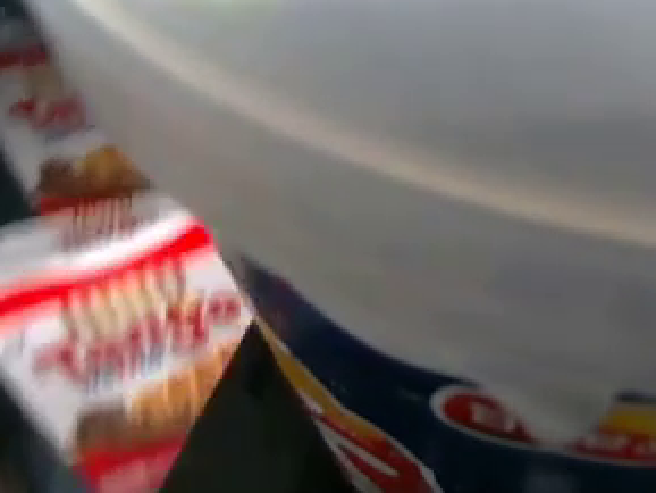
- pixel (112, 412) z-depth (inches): 13.3
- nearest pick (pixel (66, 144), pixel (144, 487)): pixel (144, 487)
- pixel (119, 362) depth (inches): 12.6
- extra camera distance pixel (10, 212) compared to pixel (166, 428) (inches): 6.6
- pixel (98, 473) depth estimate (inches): 14.2
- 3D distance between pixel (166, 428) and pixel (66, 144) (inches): 7.4
